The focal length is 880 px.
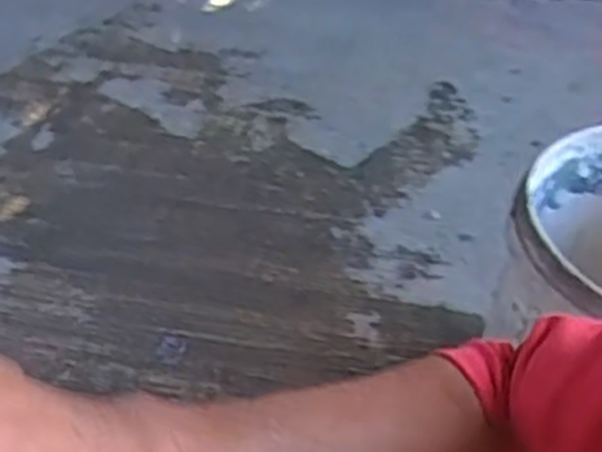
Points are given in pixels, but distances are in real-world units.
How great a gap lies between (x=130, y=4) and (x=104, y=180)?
0.449 metres

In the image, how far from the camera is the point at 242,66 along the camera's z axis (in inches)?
58.17

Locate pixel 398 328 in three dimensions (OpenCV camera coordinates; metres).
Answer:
(0.122, 0.130, 1.127)

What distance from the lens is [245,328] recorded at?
109.1 cm

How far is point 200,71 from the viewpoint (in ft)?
4.830

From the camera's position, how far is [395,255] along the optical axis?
121.5 cm

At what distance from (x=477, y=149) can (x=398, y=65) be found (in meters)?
0.224

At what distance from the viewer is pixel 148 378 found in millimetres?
1021

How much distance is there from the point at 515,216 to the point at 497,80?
75.3cm

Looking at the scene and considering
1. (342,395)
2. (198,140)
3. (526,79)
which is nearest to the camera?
(342,395)

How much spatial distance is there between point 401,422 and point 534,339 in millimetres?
88

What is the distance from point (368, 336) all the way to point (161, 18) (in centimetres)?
75.0

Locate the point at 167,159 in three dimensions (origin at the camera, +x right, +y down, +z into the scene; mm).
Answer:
(-199, -98, 1303)

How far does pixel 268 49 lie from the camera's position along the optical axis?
150.5cm

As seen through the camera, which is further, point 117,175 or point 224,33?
point 224,33

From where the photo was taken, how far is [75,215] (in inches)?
47.58

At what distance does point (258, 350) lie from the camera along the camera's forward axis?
3.498 ft

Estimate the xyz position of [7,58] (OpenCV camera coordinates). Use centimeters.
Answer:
(-49.3, -28.1, 144.8)

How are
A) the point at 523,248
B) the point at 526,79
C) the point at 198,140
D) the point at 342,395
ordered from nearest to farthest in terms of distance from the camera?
1. the point at 342,395
2. the point at 523,248
3. the point at 198,140
4. the point at 526,79

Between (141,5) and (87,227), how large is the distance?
0.551m

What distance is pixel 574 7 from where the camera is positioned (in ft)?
5.771

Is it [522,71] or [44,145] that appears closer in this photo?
[44,145]
